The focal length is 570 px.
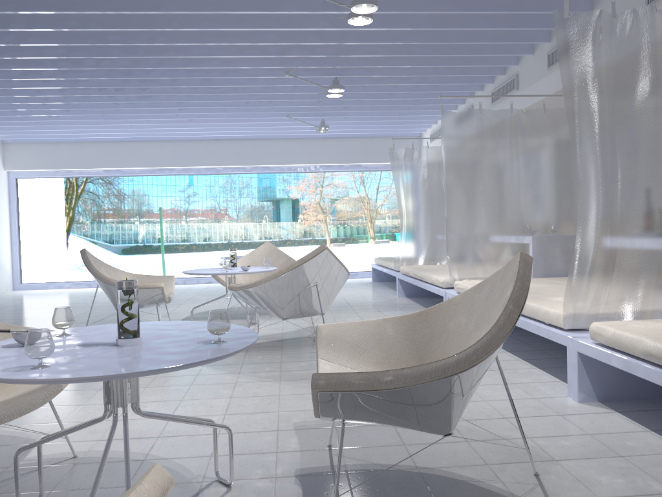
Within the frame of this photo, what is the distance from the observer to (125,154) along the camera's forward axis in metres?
9.60

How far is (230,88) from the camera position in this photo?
6576 millimetres

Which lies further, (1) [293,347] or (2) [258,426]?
(1) [293,347]

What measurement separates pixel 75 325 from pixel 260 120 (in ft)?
13.3

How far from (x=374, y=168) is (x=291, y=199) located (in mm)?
2234

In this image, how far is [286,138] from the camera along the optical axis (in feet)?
32.1

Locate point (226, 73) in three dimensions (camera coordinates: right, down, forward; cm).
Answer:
(-107, -179, 588)

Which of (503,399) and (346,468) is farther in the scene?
(503,399)

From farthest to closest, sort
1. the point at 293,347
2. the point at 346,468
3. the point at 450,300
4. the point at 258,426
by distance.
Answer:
1. the point at 293,347
2. the point at 258,426
3. the point at 450,300
4. the point at 346,468

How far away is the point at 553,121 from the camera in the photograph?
500 centimetres

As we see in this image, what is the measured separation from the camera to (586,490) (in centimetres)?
182

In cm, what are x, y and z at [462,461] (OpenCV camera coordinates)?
(48, 77, 207)

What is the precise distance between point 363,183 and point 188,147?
12.1 ft

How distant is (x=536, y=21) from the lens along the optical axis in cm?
469

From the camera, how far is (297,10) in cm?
419

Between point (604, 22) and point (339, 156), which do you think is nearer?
point (604, 22)

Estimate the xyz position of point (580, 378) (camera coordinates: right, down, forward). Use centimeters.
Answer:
(118, 61, 271)

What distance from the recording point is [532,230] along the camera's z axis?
16.5 feet

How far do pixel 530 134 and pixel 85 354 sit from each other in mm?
4367

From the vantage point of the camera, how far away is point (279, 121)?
8.37m

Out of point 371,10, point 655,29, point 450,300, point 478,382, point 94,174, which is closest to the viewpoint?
point 478,382

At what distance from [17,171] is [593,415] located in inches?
384

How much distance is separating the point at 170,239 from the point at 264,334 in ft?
23.7
